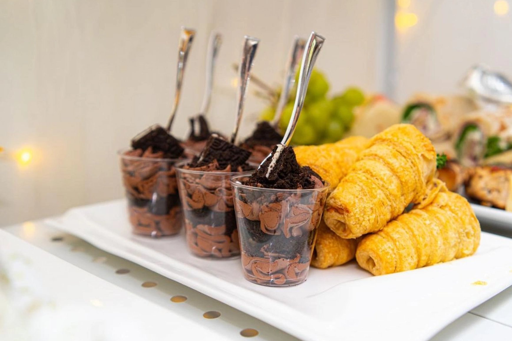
(1) Please tell me the depth of the silver spoon at (x=301, y=95) as seen from the camera. Give it in m.
Solution: approx. 0.389 m
(2) i need the depth for the golden pastry roll at (x=422, y=237)
Give it in m.
Solution: approx. 0.399 m
(3) For this image, is the camera closer to the green grape bunch at (x=319, y=112) or not, when compared with the chocolate mousse swirl at (x=279, y=219)?
Solution: nope
(4) How far back from pixel (x=468, y=242) is pixel (x=131, y=13) along the optical axis? Give it in m.
Solution: approx. 0.135 m
(5) Who is nearer to the camera, pixel (x=463, y=213) or pixel (x=260, y=21)?
Solution: pixel (x=463, y=213)
(6) Give an estimate of the distance between the chocolate mousse swirl at (x=279, y=219) and the green grape bunch at (x=319, y=112). Give it in m.
Solution: approx. 0.284 m
(7) Please report the distance between the lens and the oreo cookie piece at (x=282, y=171). Give it in m.
Solution: approx. 0.375 m
